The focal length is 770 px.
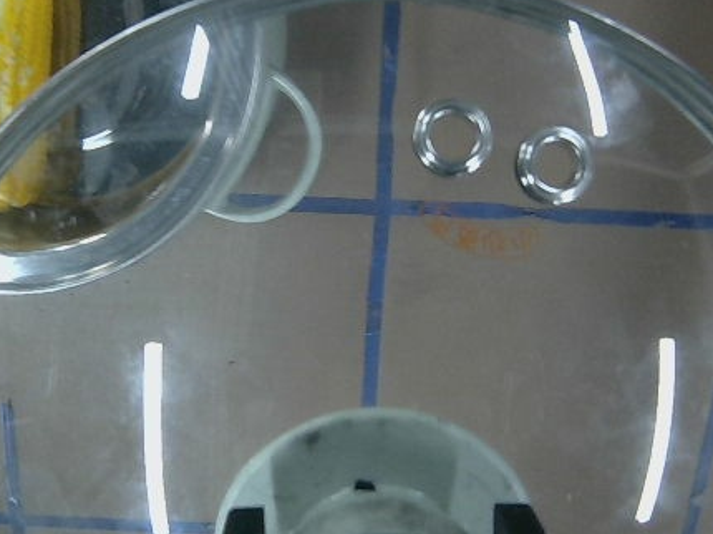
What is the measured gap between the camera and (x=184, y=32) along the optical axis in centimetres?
15.1

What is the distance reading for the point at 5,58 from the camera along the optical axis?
379mm

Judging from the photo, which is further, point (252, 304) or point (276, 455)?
point (252, 304)

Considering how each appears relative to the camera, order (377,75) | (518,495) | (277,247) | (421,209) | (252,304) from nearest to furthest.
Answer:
1. (518,495)
2. (252,304)
3. (377,75)
4. (421,209)
5. (277,247)

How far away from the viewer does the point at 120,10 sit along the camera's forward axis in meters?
0.406

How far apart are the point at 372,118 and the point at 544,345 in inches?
6.65

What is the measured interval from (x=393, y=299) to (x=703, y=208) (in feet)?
0.610

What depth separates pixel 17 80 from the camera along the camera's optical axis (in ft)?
1.258

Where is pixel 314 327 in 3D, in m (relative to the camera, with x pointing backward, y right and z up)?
(-0.490, -0.027, -0.039)

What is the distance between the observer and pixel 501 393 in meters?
0.465

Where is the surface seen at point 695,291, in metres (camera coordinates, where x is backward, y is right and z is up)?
(-0.464, 0.202, -0.014)

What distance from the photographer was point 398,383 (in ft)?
1.632

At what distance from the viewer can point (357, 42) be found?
0.374 m

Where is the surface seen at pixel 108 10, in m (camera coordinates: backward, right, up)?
(-0.406, -0.133, 0.137)

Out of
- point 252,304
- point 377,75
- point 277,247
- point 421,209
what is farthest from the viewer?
point 277,247

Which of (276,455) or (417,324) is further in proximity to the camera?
(417,324)

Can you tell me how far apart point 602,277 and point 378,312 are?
0.138 metres

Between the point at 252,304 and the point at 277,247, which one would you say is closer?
the point at 252,304

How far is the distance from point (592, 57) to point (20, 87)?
12.56 inches

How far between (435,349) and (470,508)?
0.327 meters

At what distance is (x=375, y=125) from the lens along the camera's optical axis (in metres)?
0.401

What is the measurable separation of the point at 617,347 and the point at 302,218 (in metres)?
0.205

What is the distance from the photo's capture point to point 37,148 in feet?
0.496
